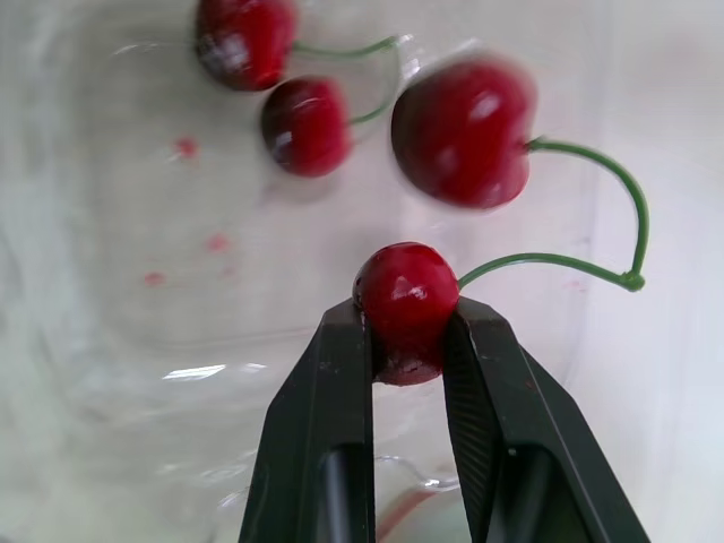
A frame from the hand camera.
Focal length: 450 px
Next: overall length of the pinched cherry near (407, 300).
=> 2.9 cm
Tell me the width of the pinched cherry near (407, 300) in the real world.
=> 1.8 cm
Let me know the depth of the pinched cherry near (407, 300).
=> 8.3 cm
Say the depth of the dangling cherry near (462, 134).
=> 8.6 cm
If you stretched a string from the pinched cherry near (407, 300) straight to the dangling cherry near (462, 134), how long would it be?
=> 3.4 cm
